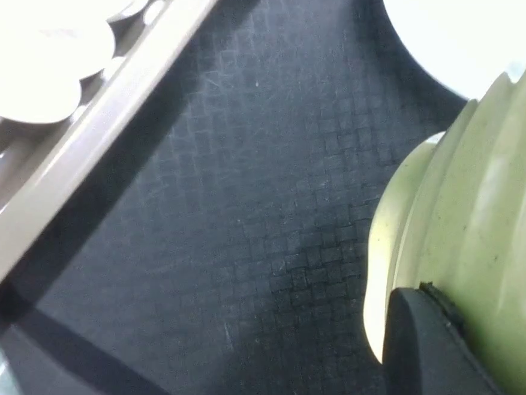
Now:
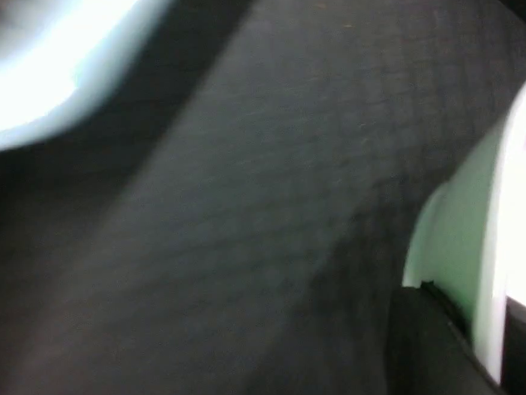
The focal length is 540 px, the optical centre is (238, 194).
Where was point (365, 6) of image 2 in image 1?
out of view
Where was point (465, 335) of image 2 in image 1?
on the gripper
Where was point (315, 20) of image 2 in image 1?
out of view
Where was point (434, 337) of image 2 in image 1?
on the gripper
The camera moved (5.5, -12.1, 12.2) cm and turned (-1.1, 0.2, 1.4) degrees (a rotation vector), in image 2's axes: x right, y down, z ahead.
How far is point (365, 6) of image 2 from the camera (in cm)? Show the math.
Match in image 1: out of view, so can't triangulate
Depth by eye ≈ 20.9 cm
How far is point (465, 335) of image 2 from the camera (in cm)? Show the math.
Match in image 1: it moves with the camera, so can't triangulate
Depth by eye ≈ 10.6 cm
